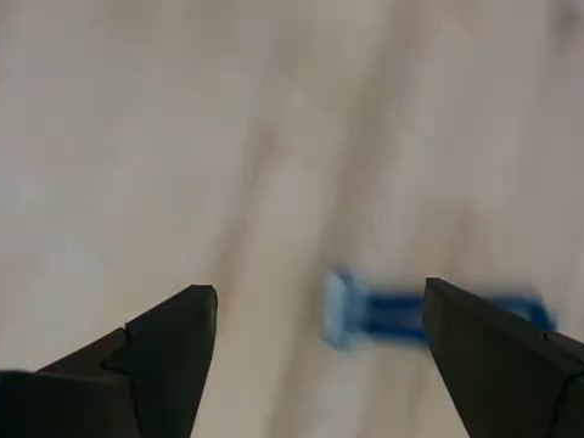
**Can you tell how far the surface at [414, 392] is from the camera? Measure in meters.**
0.207

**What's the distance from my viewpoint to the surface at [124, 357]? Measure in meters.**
0.062

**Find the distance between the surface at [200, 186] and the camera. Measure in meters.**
0.205

